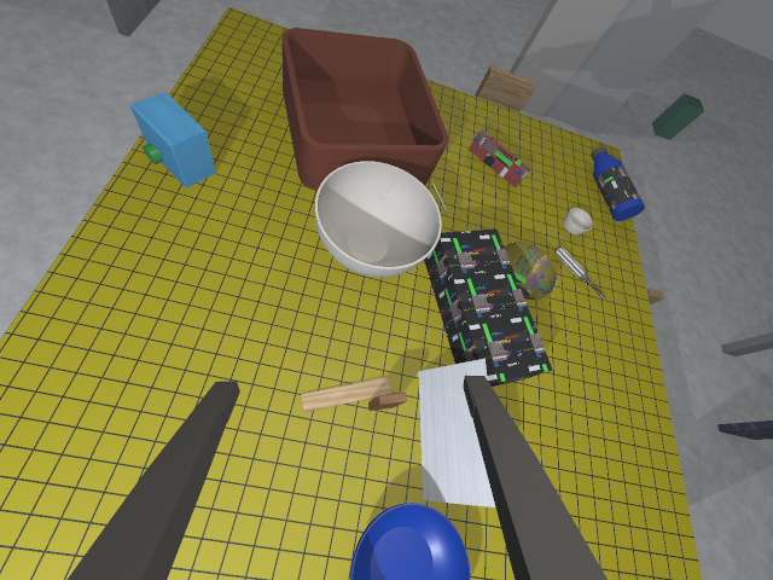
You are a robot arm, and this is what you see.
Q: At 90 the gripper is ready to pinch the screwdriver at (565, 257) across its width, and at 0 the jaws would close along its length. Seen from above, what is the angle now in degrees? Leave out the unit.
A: 52
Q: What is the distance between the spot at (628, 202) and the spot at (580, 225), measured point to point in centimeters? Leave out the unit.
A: 10.1
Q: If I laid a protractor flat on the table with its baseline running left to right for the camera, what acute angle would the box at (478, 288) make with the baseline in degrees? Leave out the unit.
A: 77
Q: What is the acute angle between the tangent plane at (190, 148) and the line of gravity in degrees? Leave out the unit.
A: 0
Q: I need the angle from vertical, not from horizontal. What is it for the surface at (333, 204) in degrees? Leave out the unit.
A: 34
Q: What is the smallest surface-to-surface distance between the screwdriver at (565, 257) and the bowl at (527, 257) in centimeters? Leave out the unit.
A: 5.6
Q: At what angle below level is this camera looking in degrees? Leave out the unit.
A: 61
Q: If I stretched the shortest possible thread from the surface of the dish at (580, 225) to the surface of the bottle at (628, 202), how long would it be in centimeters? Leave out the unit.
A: 6.8
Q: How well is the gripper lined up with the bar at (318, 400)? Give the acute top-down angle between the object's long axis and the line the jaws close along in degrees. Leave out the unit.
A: 13
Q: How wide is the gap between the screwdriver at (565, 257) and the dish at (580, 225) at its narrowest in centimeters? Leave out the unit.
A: 5.6
